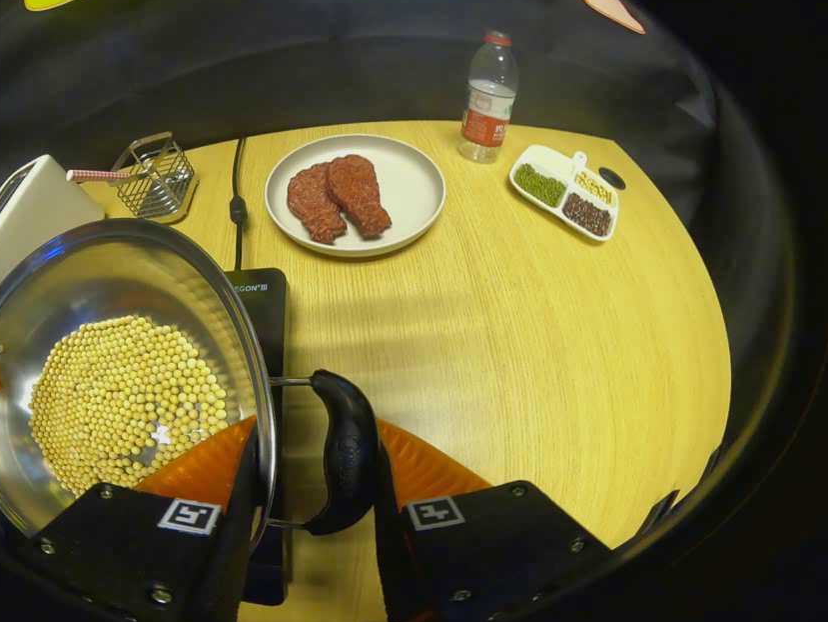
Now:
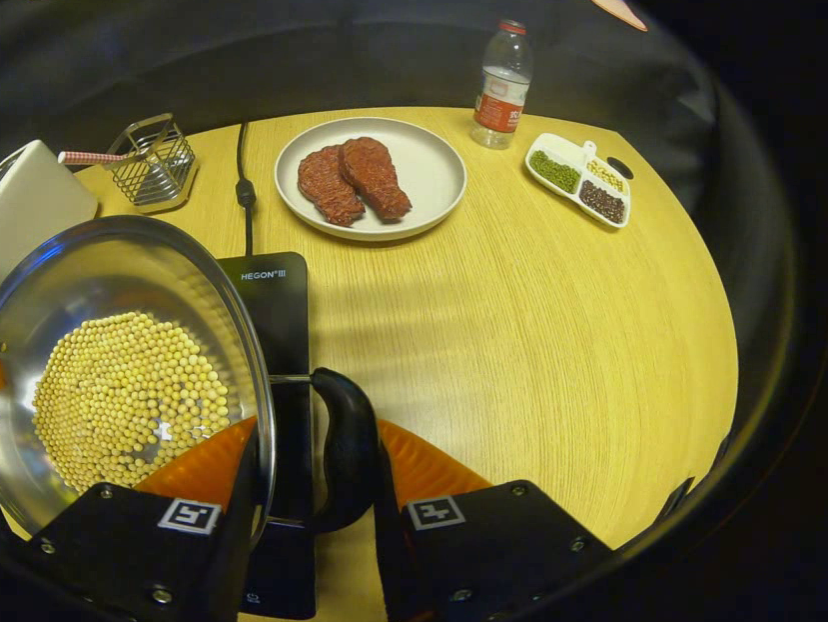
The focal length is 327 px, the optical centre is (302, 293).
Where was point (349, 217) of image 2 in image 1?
[331, 234]
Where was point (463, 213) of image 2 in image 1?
[442, 229]
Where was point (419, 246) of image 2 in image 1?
[397, 262]
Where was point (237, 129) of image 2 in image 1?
[234, 145]
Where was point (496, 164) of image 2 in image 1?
[481, 179]
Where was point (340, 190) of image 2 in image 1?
[324, 208]
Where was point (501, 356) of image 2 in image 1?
[469, 367]
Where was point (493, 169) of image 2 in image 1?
[477, 184]
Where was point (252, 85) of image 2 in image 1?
[247, 103]
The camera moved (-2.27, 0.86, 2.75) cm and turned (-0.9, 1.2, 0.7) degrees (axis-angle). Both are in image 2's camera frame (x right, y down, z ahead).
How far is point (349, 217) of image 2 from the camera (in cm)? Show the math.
In image 1: (331, 234)
Lens distortion: too large to triangulate
Depth by eye ≈ 29.2 cm
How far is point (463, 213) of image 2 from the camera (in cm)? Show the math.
In image 1: (442, 229)
Lens distortion: too large to triangulate
Depth by eye ≈ 30.0 cm
